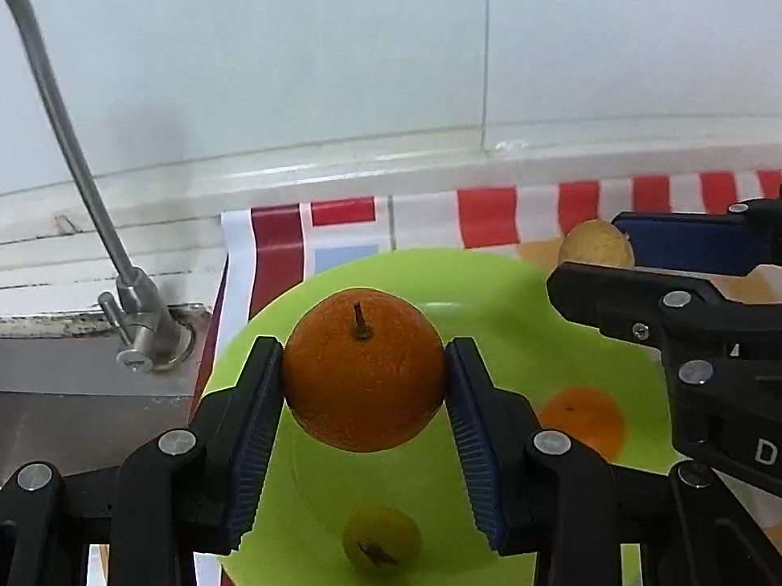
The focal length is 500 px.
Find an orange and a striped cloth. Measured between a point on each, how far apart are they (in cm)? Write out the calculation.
Orange: pixel (362, 358), depth ≈ 9.4 cm
Striped cloth: pixel (286, 242), depth ≈ 32.2 cm
Gap in the image plane ≈ 5.3 cm
Depth gap = 32.2 − 9.4 = 22.8 cm
Distance = √(gap in the image plane² + depth gap²) = √(5.3² + 22.8²) = 23.4 cm
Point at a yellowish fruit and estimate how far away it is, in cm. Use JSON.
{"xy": [379, 540], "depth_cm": 15.2}
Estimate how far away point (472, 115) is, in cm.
31.2
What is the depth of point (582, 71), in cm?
29.6
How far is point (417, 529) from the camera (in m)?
0.162
